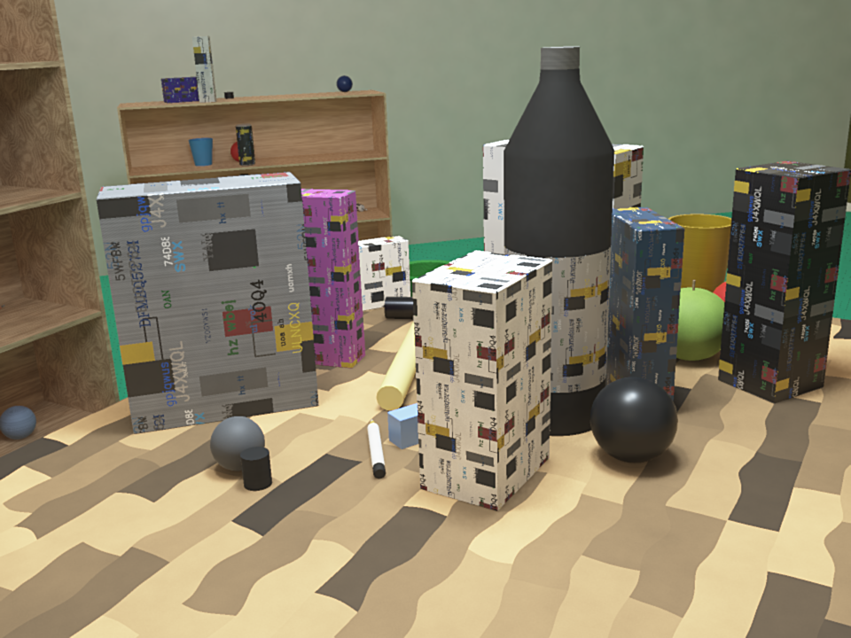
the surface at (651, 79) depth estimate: 4.502m
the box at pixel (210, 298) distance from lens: 0.725m
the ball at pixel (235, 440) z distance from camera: 0.651m
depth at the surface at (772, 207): 0.719m
